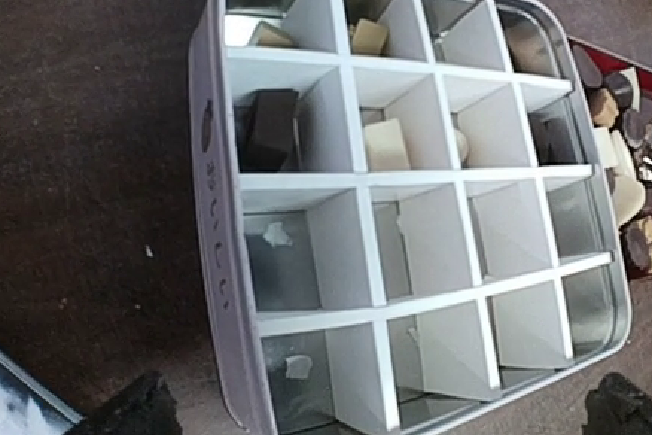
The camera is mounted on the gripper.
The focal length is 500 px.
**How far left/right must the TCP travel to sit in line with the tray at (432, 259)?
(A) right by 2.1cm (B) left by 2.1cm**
(A)

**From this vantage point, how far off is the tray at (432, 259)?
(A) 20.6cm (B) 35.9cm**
(A)

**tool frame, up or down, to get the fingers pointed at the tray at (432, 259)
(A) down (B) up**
(A)

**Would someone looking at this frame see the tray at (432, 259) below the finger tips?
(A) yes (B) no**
(B)

